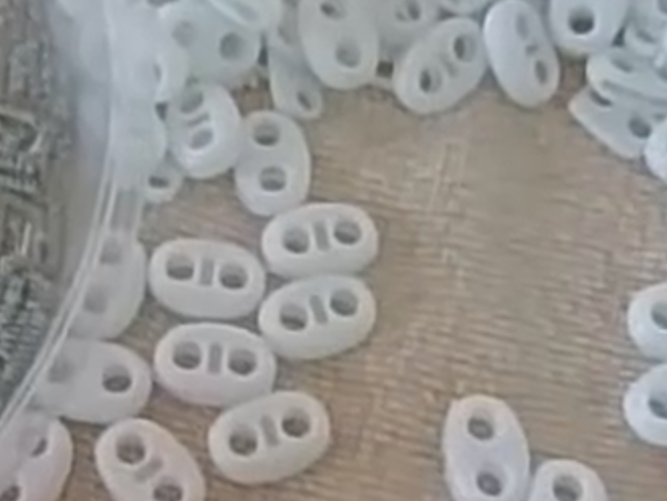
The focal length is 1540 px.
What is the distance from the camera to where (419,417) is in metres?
0.285

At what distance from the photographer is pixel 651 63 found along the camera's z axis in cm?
31.7

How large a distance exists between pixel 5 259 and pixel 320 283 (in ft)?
0.194

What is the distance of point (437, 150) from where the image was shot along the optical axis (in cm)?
30.8

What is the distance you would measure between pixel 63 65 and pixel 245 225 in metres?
0.048

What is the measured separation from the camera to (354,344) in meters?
0.290

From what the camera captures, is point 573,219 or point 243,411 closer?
point 243,411

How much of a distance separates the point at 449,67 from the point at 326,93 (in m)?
0.025

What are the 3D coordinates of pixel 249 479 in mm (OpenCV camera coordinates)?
(-15, 41, 276)

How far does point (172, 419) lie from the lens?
0.281 meters

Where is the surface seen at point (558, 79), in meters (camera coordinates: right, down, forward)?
(0.046, -0.035, 0.317)

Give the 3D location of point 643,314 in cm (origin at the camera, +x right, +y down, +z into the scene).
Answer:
(5.9, 1.2, 29.7)

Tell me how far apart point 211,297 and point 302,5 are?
6.5cm

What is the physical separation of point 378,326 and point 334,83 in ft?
0.167

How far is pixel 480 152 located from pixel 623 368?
0.051 metres

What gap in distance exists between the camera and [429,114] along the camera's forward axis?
0.313 meters

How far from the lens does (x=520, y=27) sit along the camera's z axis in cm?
31.1

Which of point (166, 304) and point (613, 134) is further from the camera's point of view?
point (613, 134)

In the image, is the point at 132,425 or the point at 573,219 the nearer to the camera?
the point at 132,425

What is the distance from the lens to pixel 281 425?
279 millimetres

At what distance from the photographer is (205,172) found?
11.67 inches
